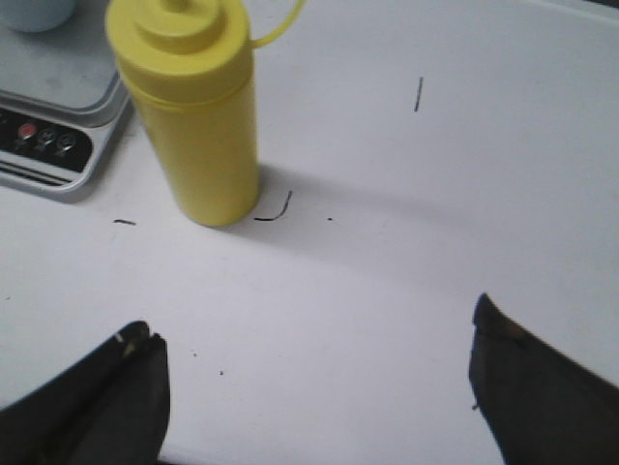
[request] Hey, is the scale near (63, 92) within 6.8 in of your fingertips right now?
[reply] nope
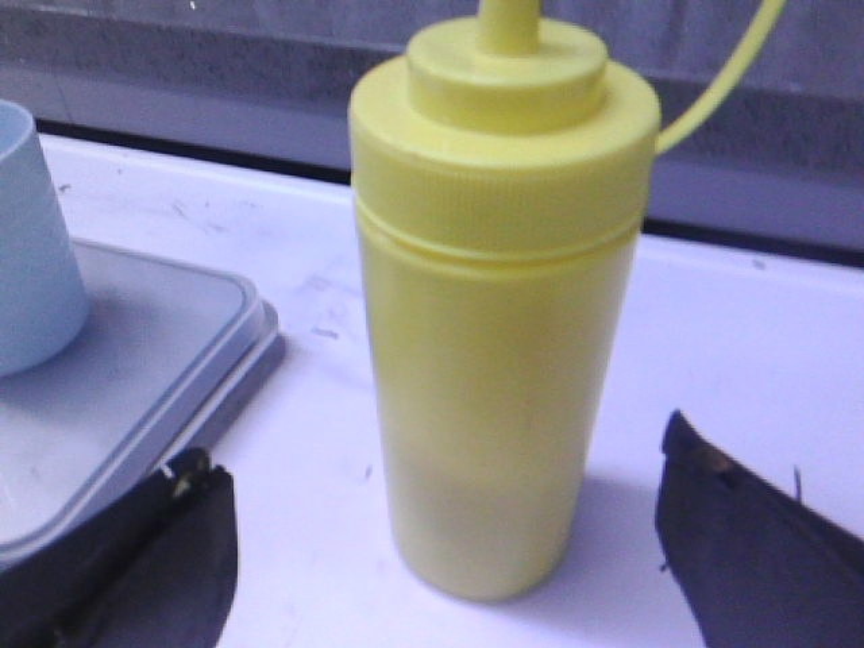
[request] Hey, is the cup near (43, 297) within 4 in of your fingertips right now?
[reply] nope
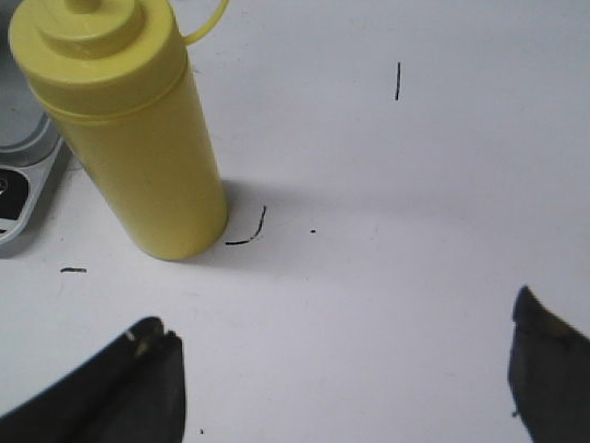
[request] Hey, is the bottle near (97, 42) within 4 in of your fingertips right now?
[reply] nope
